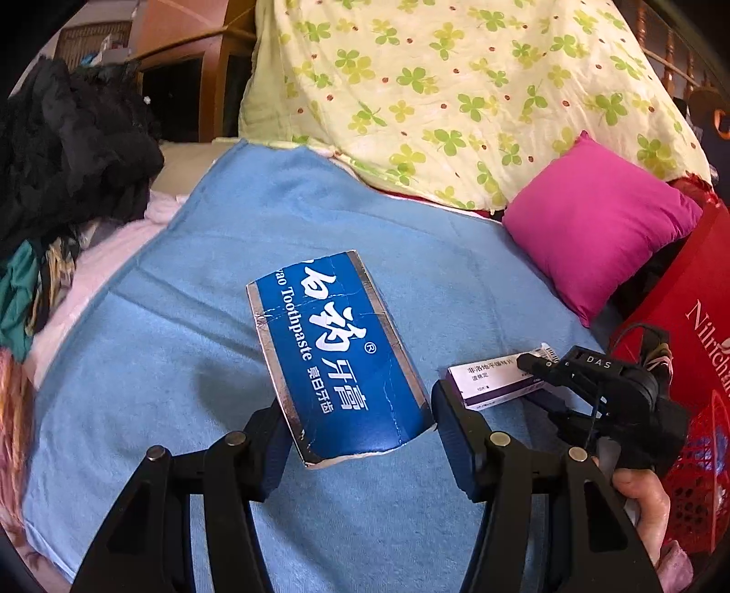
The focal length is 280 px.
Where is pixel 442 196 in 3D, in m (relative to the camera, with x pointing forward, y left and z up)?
(0.693, -0.213, 0.315)

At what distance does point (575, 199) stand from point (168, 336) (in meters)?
0.663

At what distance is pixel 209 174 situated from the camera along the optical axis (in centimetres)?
43.9

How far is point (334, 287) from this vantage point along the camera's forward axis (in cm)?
11.8

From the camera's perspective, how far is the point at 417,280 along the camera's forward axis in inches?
14.34

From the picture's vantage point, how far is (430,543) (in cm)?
14.5

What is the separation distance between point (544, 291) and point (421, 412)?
0.440 metres

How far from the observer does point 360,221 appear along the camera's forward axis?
46.5 cm

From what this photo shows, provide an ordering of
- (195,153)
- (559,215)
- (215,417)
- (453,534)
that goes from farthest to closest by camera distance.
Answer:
(195,153)
(559,215)
(215,417)
(453,534)

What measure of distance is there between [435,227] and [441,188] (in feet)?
0.885

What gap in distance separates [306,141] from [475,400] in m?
0.840

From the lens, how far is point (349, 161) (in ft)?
1.917

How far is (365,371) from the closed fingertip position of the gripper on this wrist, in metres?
0.029

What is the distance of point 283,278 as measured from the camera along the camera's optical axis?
0.393 feet

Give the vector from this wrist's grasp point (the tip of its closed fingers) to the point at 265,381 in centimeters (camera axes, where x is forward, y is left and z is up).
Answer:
(9.4, 8.4, -2.4)

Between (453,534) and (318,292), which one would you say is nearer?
(318,292)

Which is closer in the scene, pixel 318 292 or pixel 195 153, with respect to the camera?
pixel 318 292

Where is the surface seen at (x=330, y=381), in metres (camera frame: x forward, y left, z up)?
(0.102, 0.012, -0.025)

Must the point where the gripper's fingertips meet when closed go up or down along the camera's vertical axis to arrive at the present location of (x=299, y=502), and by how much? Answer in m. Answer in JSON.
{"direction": "down", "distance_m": 0.096}

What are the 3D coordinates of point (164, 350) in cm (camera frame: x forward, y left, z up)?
(21.8, 19.3, -3.6)

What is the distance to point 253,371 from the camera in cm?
22.9

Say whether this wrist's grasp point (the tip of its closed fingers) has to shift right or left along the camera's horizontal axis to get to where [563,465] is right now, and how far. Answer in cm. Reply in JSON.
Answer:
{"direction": "right", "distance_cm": 6.0}

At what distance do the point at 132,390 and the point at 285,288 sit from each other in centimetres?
20.4

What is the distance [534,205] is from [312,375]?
1.945 ft

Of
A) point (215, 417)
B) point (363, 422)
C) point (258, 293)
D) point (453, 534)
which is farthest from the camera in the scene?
point (215, 417)

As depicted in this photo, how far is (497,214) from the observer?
73.8 centimetres

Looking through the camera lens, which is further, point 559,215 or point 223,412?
point 559,215
